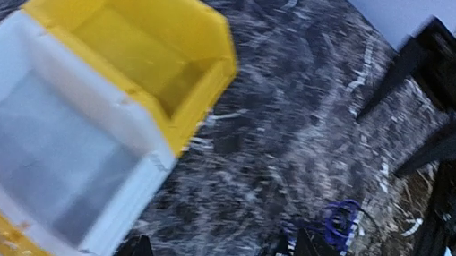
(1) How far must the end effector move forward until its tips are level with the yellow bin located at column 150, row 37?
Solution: Roughly 267 mm.
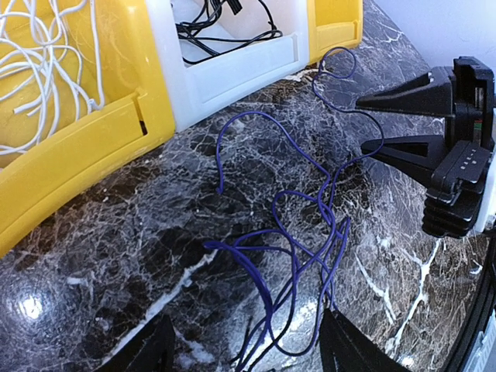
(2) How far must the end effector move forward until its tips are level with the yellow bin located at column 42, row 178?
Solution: Roughly 16 mm.
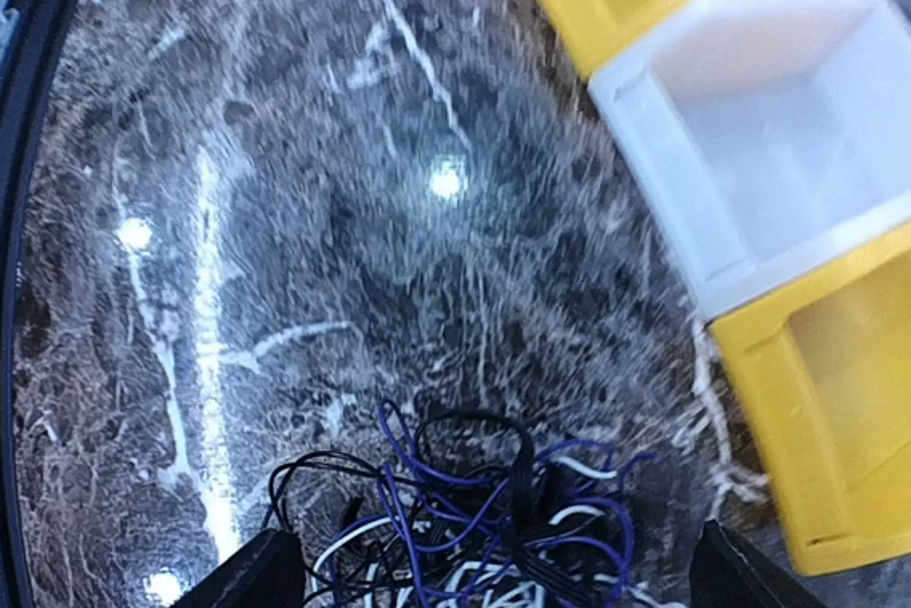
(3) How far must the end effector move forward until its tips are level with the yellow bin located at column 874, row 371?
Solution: Roughly 134 mm.
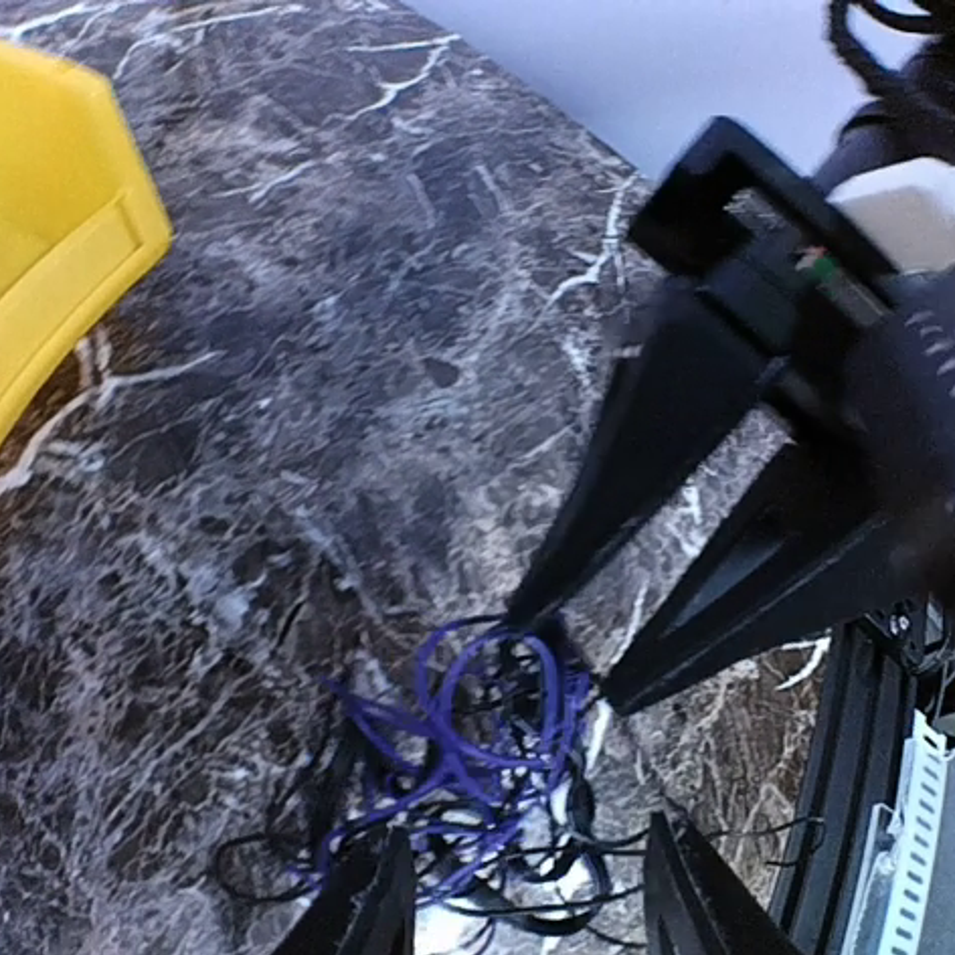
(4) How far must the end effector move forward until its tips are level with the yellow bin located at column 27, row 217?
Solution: Roughly 167 mm.
